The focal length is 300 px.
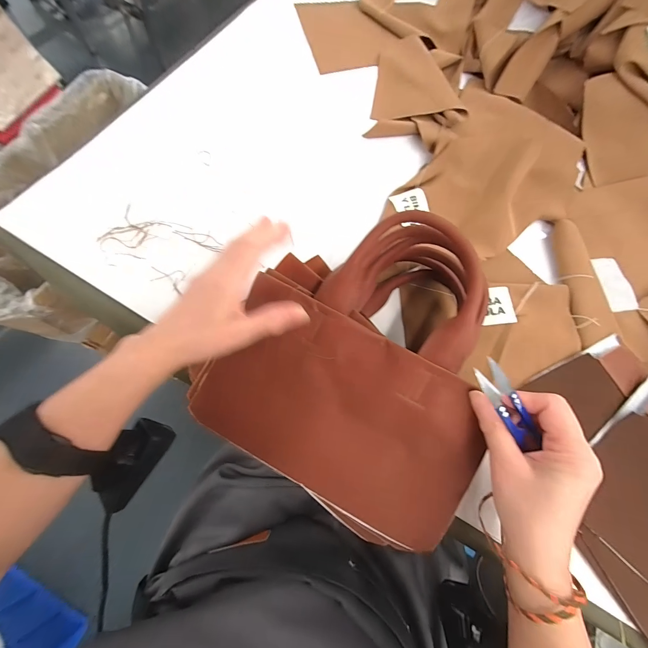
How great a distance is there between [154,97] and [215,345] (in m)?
0.403

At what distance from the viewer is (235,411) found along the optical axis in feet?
0.968

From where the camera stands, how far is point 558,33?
39.0 centimetres

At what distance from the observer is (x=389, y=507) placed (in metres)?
0.268

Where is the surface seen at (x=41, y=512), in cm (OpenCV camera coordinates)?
(-20.8, 13.9, 22.1)

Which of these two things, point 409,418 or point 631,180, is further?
point 631,180

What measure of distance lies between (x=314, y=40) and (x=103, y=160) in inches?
14.11

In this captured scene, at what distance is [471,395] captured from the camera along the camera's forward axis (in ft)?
0.821

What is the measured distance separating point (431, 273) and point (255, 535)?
359 mm

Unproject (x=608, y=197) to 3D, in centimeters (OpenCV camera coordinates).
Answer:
(35.6, -15.9, 37.6)

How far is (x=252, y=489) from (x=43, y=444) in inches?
8.74

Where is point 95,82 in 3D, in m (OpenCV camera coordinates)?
(-0.381, -0.401, 0.499)

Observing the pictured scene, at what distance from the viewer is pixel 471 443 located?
257 mm

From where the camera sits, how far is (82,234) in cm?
33.2

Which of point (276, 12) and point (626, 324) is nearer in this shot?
point (626, 324)

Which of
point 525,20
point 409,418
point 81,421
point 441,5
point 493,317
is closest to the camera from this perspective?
point 81,421

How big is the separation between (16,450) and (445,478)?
0.324 meters

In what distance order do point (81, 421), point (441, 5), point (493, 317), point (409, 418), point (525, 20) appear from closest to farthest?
1. point (81, 421)
2. point (409, 418)
3. point (493, 317)
4. point (525, 20)
5. point (441, 5)

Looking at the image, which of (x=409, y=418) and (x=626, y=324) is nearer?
(x=409, y=418)

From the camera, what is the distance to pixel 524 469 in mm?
215

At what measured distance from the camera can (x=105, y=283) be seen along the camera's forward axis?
31.8 cm

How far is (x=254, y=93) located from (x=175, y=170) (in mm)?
164

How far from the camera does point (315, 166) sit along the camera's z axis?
399 mm
